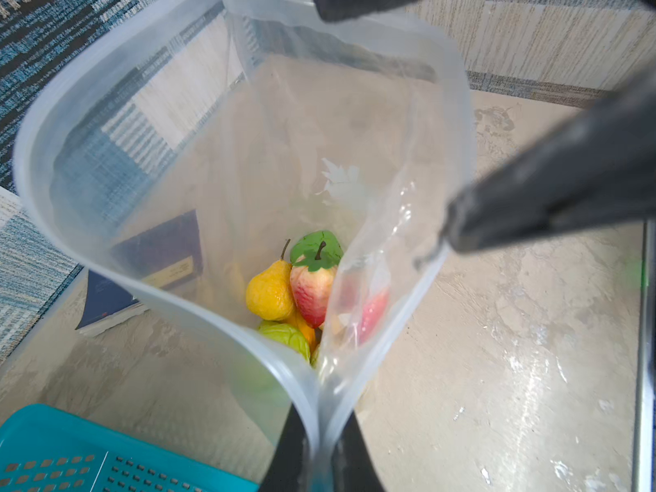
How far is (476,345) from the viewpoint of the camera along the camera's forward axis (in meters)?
0.322

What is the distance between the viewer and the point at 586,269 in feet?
1.116

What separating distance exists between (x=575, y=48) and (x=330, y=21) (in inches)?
22.96

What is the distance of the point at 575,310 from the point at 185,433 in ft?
1.543

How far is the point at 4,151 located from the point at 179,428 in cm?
40.6

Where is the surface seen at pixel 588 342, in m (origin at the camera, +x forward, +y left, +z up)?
(0.308, -0.284, -0.098)

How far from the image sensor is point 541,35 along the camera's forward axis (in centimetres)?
44.0

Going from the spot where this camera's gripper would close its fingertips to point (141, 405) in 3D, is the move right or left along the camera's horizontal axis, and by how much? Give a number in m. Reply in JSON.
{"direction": "left", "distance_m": 0.231}

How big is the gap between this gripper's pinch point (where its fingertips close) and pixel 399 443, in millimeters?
257

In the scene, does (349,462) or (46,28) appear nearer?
(349,462)

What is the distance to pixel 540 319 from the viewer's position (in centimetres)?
32.5

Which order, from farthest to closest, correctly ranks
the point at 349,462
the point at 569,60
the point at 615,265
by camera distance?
the point at 569,60 → the point at 615,265 → the point at 349,462

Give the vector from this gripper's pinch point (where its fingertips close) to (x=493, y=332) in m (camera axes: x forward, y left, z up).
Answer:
(0.230, -0.194, -0.045)

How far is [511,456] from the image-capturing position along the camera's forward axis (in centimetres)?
27.8

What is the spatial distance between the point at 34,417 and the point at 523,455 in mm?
463

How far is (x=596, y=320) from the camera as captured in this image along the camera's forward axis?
317 millimetres

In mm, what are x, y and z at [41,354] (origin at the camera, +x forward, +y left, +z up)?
(396, 416, -147)

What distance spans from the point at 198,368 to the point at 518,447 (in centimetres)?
36.3

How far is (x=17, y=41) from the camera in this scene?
32.7 cm

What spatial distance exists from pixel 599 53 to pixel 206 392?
0.733m

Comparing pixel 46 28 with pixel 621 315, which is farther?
pixel 46 28

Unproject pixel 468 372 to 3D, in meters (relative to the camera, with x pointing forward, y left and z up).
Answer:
(0.312, -0.155, -0.131)

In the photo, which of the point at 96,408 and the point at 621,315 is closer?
the point at 621,315

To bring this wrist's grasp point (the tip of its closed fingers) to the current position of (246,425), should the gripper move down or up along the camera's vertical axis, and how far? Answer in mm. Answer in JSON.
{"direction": "down", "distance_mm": 143}

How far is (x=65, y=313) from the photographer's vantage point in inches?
16.46

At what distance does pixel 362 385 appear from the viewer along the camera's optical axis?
0.292 feet

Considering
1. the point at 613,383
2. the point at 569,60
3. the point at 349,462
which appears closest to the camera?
the point at 349,462
